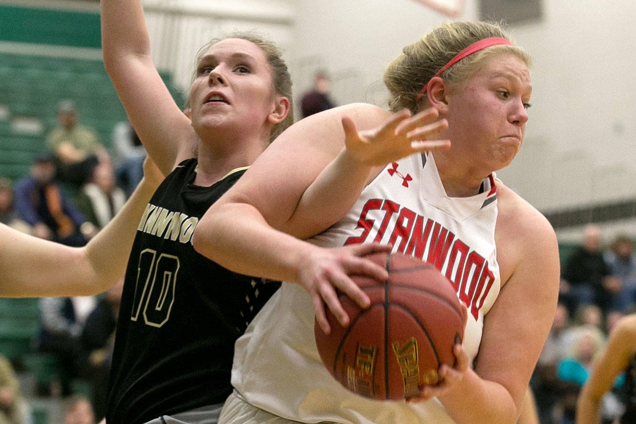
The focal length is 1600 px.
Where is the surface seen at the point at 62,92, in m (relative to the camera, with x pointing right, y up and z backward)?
(-4.63, 2.17, -29.02)

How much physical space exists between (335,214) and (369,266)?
0.68 meters

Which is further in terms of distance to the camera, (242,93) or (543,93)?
(543,93)

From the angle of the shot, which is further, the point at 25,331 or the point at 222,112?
the point at 25,331

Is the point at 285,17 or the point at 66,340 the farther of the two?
the point at 285,17

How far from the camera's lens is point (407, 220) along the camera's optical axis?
3980 millimetres

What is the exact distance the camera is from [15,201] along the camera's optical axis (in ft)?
61.7

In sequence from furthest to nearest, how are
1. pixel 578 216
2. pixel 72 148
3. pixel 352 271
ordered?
pixel 578 216 > pixel 72 148 > pixel 352 271

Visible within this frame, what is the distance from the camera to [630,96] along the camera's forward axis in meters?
27.2

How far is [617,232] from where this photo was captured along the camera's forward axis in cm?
2745

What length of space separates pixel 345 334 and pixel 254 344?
892 mm

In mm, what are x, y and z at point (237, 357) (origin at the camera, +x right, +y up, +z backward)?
(-215, -390, -4285)

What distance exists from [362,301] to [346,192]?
1.64 ft

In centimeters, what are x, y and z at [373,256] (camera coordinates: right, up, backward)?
(12, -9, -333)

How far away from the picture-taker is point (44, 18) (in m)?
32.6

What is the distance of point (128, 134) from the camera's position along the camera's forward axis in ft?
77.5

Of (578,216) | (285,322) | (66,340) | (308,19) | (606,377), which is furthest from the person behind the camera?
(308,19)

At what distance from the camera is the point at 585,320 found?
68.8ft

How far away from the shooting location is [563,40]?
28.8 m

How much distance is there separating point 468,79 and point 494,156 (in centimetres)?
21

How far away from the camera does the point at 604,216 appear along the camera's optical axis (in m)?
28.1

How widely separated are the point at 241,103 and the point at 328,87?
23.7 metres

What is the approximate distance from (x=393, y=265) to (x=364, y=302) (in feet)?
0.74
